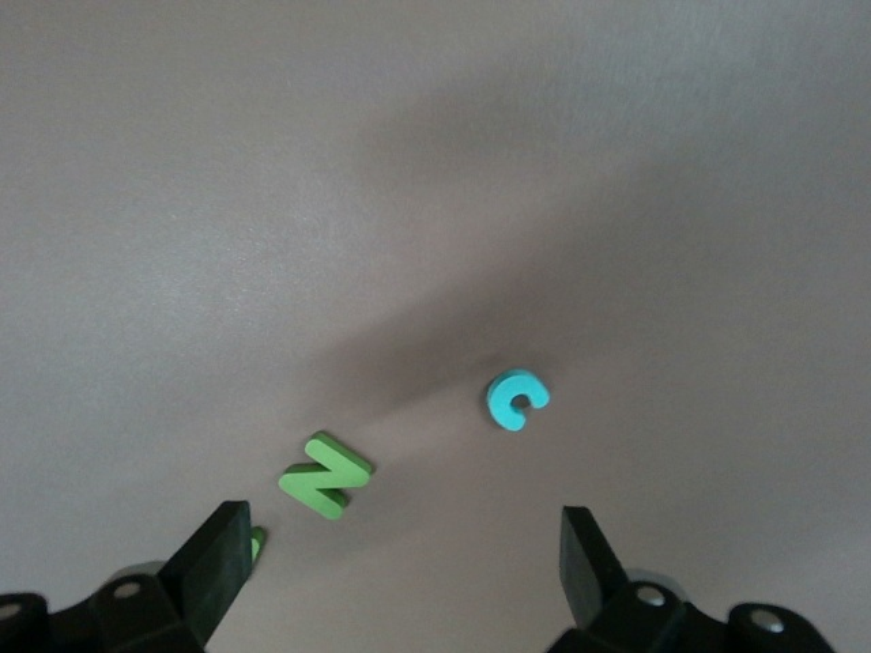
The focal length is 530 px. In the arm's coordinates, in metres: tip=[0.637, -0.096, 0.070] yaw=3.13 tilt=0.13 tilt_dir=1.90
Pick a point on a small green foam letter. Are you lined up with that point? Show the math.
Small green foam letter: at (313, 483)
Where the gripper would land: (409, 438)
Error right in the picture ≈ -0.043 m
Error up in the picture ≈ -0.016 m
Picture right, in the arm's axes = (cos(yaw), sin(yaw)) = (cos(3.13), sin(3.13)) = (-1.000, 0.012)
Picture up, in the arm's axes = (-sin(yaw), cos(yaw)) = (-0.012, -1.000)
Move = error right · picture right + error up · picture up = -0.043 · (-1.000, 0.012) + (-0.016) · (-0.012, -1.000) = (0.043, 0.015) m
New position = tip + move = (0.637, -0.096) + (0.043, 0.015) = (0.680, -0.081) m
Length of the move = √(0.043² + 0.015²) = 0.046 m
Lined up (within 0.02 m)? 0.046 ≥ 0.02, so no
